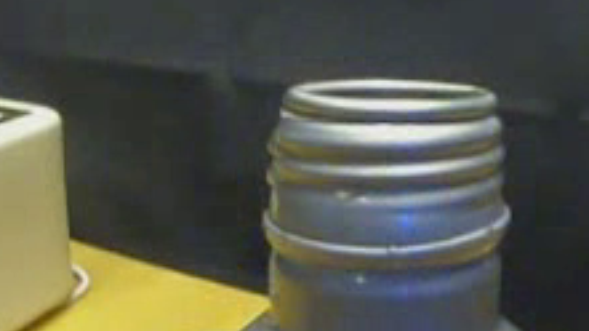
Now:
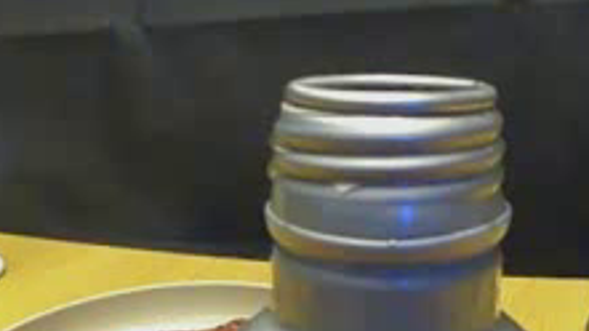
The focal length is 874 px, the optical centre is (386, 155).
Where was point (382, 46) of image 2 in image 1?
hidden
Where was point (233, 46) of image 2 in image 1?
hidden
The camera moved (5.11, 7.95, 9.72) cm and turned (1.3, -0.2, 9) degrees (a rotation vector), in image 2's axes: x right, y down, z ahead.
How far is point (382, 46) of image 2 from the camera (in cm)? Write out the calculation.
In image 1: hidden, so can't triangulate
Depth ~ 63.6 cm
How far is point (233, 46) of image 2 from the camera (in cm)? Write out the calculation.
In image 1: hidden, so can't triangulate
Depth ~ 67.1 cm
